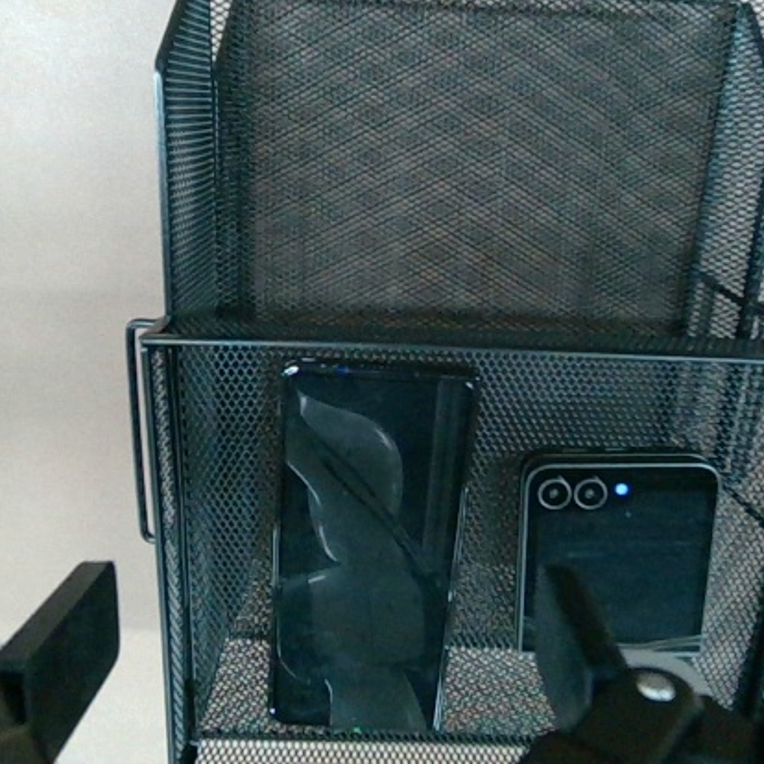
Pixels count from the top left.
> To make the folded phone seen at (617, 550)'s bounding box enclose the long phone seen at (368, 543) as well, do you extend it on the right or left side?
Left
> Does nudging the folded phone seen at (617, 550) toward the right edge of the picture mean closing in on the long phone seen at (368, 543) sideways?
No
